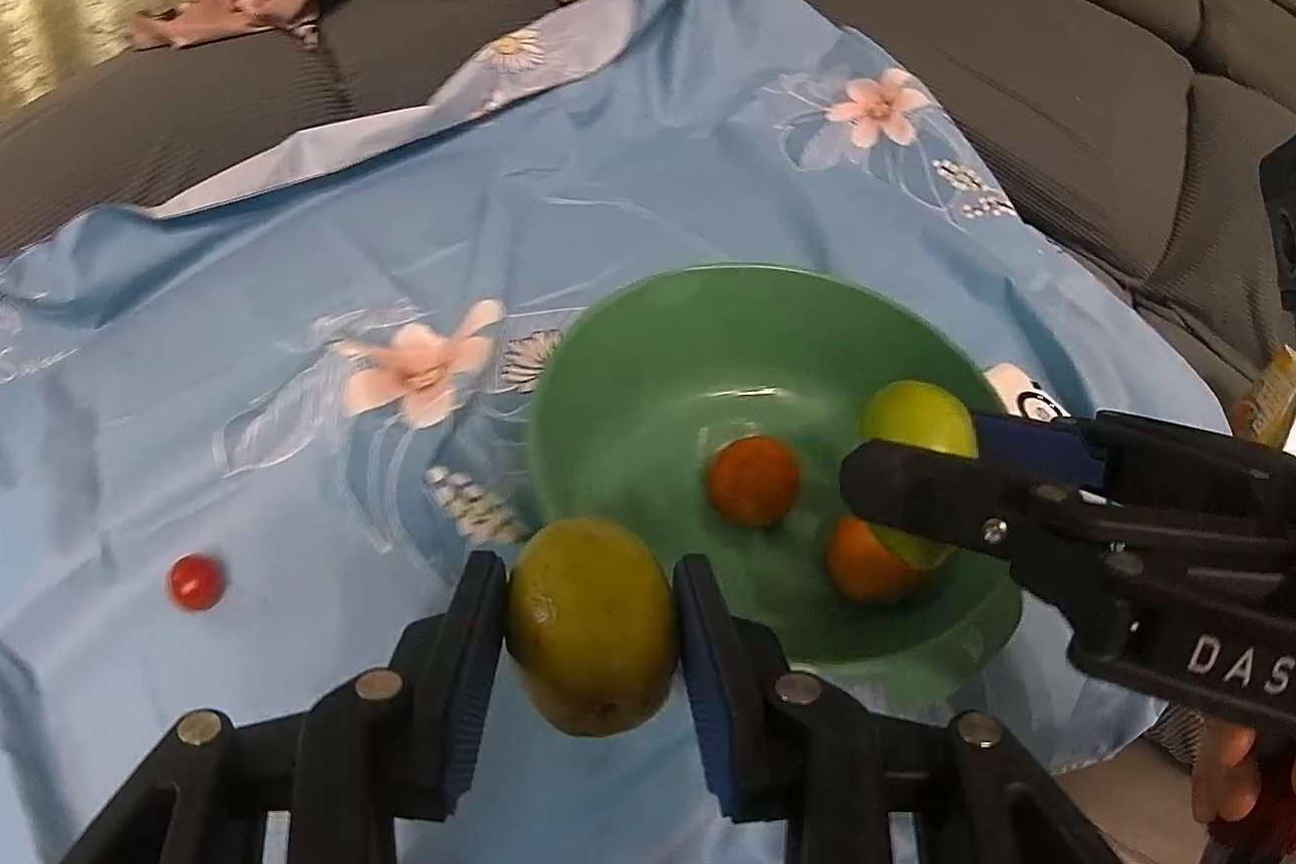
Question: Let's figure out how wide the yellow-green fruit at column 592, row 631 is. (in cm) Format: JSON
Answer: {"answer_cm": 3.0}

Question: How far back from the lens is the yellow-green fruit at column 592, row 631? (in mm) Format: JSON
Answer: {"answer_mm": 97}

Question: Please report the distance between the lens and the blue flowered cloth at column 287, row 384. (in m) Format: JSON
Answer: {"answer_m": 0.302}

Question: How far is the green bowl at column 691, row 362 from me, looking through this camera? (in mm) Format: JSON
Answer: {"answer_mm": 307}

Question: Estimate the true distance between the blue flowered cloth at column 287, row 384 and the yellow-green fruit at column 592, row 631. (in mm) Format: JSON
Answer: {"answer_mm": 269}

